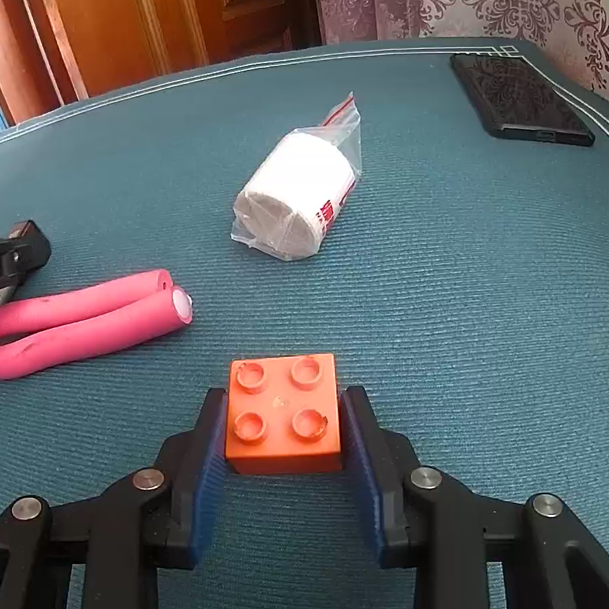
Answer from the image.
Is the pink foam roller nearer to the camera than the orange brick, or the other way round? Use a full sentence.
Of the orange brick and the pink foam roller, nearest the camera position is the orange brick.
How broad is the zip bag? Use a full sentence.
The real width of the zip bag is roughly 0.035 meters.
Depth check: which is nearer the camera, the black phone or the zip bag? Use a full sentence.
Of the black phone and the zip bag, the one in front from the camera's view is the zip bag.
